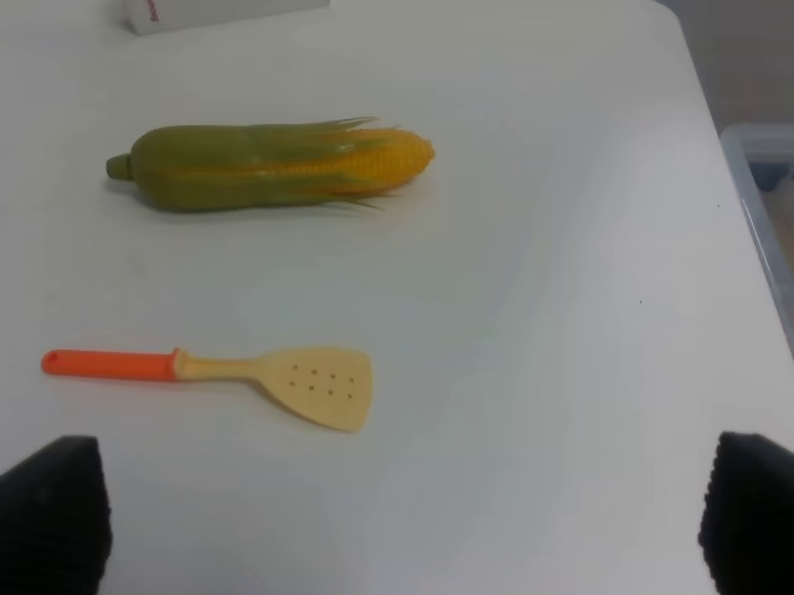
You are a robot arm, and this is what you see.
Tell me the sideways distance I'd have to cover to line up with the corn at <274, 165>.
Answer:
Roughly 69mm to the left for the corn at <274, 165>.
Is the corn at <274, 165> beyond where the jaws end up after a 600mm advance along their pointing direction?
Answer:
nope
